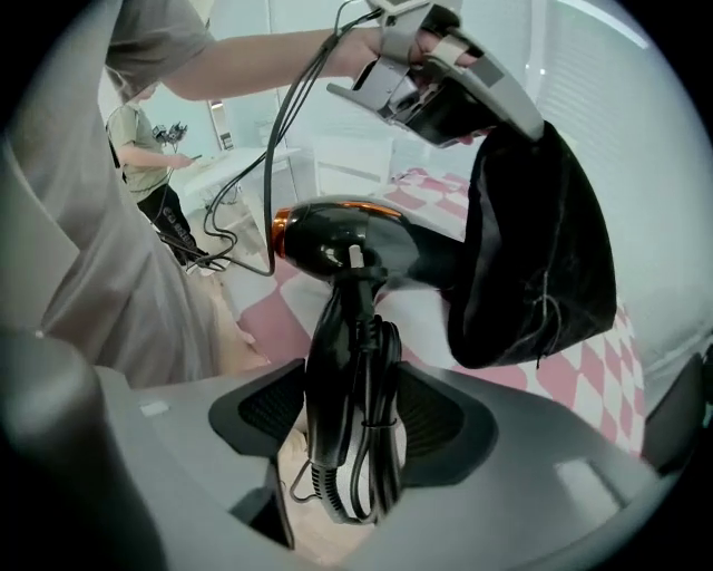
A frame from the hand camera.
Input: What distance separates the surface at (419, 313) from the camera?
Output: I'd say 161 mm.
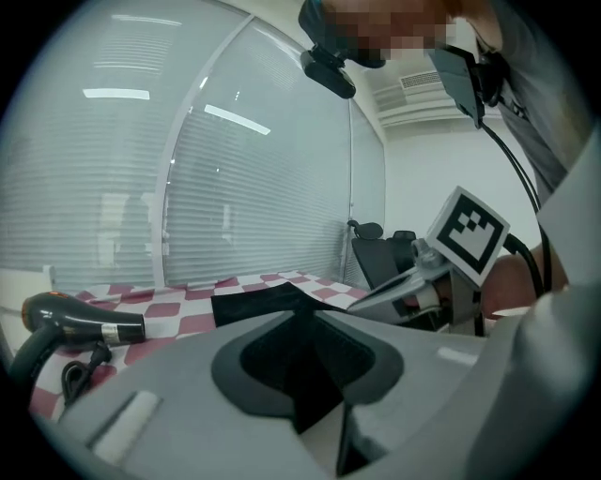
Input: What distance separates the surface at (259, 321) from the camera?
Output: I'd say 88 mm.
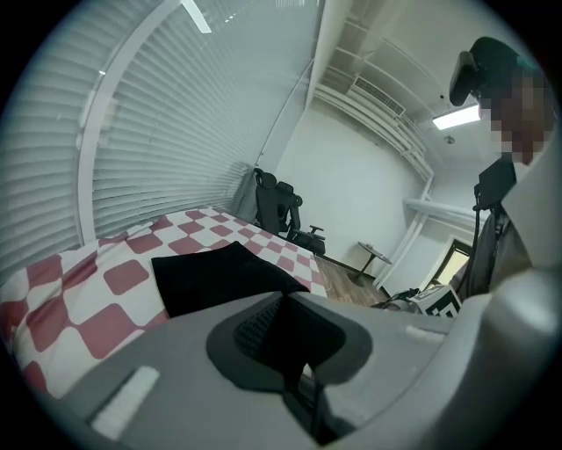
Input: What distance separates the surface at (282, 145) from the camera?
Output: I'd say 1677 mm.
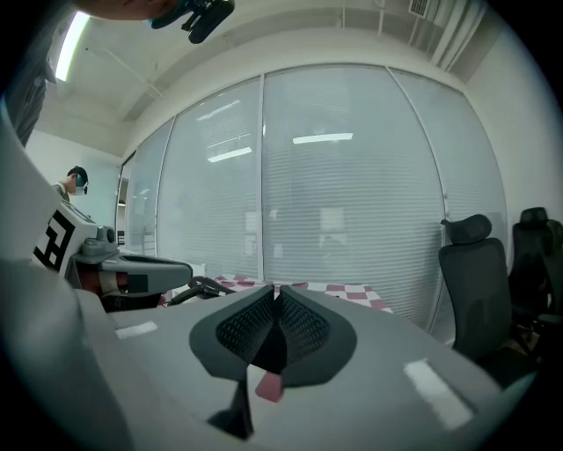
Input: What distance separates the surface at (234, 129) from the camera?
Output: I'd say 801 mm.
